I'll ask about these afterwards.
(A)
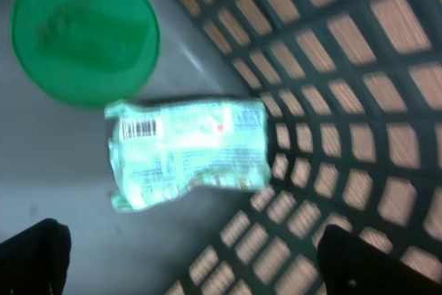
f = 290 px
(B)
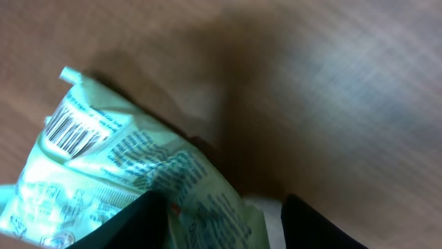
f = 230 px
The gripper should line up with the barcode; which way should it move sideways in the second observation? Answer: left
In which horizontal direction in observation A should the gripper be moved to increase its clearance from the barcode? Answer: right
